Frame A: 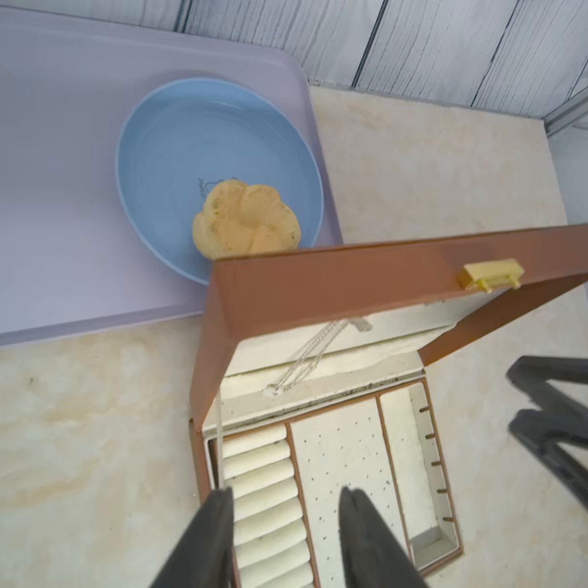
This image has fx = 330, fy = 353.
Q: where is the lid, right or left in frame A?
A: right
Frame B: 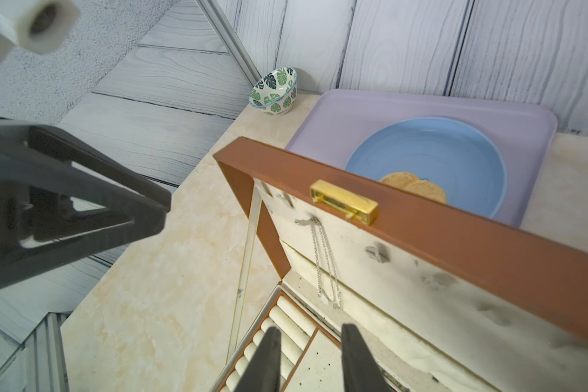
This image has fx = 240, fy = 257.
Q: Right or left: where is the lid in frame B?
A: right
